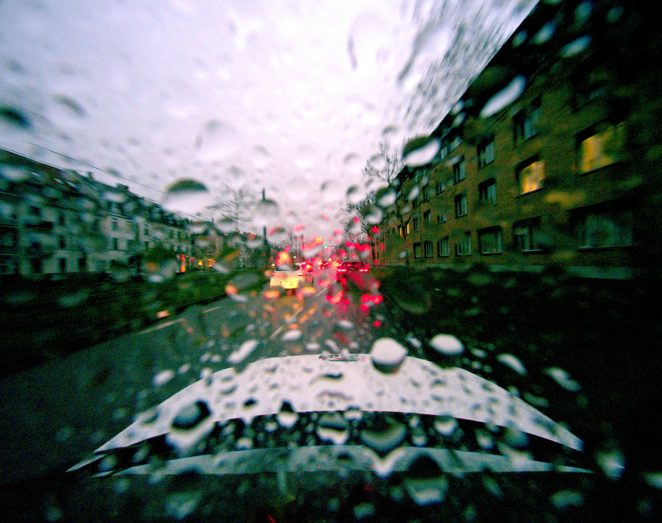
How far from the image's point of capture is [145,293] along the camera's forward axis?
46.7 ft

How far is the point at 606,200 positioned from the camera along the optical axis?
10.8 metres

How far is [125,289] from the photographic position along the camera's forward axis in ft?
57.4

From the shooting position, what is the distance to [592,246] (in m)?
11.7

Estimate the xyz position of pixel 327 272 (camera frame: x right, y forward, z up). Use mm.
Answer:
(-450, 13299, -679)

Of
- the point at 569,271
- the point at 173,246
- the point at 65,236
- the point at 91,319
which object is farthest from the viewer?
the point at 173,246

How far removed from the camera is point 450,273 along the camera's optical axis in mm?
18795

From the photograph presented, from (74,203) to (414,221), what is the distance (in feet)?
110

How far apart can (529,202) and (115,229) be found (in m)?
59.8

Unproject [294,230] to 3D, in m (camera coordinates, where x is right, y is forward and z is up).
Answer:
(-7.14, 43.04, 5.03)

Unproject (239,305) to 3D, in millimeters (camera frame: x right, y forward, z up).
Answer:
(-3440, 8829, -1591)

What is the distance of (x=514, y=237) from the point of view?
53.1 feet

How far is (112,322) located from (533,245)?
21.6 metres

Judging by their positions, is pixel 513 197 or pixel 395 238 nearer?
pixel 513 197

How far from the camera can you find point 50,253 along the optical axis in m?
34.1

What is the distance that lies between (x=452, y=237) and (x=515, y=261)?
821 cm

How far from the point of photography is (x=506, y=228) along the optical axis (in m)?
16.8

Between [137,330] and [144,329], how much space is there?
0.23m

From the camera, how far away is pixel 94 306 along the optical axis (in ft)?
29.5

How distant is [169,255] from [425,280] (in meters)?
64.0

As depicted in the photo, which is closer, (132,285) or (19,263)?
(132,285)

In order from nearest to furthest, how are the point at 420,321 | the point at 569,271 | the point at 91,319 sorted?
the point at 420,321 < the point at 91,319 < the point at 569,271

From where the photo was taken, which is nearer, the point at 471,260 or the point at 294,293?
the point at 294,293
